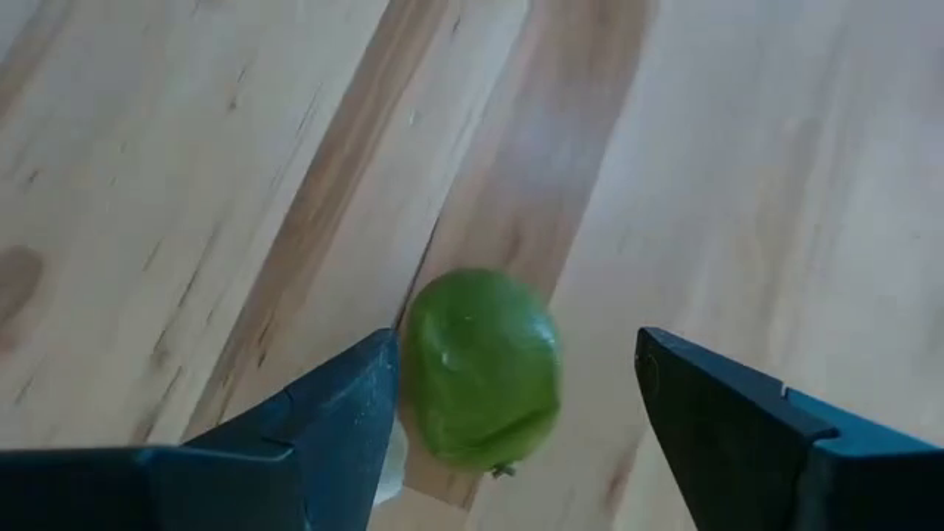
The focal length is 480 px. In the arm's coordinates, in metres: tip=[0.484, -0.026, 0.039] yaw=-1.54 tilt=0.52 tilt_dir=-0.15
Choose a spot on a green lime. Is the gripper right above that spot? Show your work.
Green lime: pixel (480, 345)
Going straight down, the gripper lands at: (523, 348)
Error right in the picture ≈ -0.010 m
Error up in the picture ≈ 0.000 m
Picture right, in the arm's axes = (cos(yaw), sin(yaw)) = (cos(-1.54), sin(-1.54)) = (0.031, -1.000)
Picture up, in the arm's axes = (-sin(yaw), cos(yaw)) = (1.000, 0.031)
Move = error right * picture right + error up * picture up = -0.010 * (0.031, -1.000) + 0.000 * (1.000, 0.031) = (0.000, 0.010) m
New position = tip + move = (0.484, -0.026) + (0.000, 0.010) = (0.484, -0.016) m
Length of the move = sqrt(0.000^2 + 0.010^2) = 0.010 m
Lined up (within 0.02 m)? 0.010 < 0.02, so yes
